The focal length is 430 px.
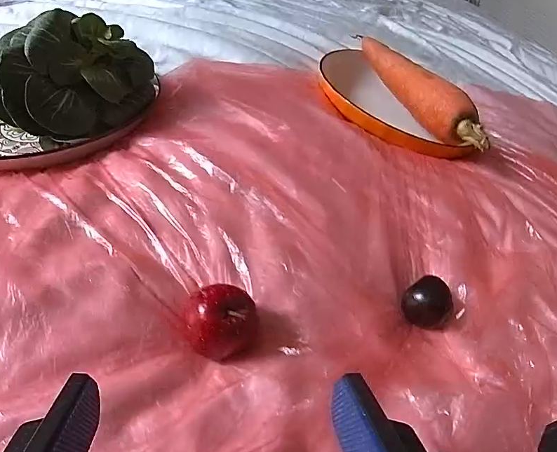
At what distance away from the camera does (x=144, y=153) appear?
9.92 inches

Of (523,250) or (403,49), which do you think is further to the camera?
(403,49)

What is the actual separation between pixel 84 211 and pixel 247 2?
0.510 m

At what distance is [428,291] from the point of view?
215 millimetres

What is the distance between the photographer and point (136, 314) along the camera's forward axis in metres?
0.174

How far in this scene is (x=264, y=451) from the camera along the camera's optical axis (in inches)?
5.72

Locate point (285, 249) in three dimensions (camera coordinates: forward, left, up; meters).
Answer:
(0.221, -0.003, -0.012)

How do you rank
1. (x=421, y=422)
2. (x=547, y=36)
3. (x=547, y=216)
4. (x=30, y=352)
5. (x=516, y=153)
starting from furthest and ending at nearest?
(x=547, y=36) > (x=516, y=153) > (x=547, y=216) > (x=421, y=422) > (x=30, y=352)

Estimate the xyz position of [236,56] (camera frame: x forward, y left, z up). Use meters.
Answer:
(0.382, 0.035, 0.160)

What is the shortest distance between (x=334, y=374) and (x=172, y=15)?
1.434ft

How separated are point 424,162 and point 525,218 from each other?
0.300 feet

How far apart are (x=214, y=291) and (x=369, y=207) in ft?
0.420

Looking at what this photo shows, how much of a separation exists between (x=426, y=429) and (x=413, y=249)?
0.114 metres

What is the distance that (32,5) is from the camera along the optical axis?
0.457 meters

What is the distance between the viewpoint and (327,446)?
15.2cm

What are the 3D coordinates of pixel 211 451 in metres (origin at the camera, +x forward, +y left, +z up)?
(0.141, 0.023, -0.082)

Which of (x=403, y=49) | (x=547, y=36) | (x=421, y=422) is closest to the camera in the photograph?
(x=421, y=422)

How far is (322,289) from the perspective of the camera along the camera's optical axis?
0.209 metres

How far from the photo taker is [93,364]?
0.500ft

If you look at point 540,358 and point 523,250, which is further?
point 523,250

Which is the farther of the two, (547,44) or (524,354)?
(547,44)

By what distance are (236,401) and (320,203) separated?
5.10 inches

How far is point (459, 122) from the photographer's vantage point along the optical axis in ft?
1.076
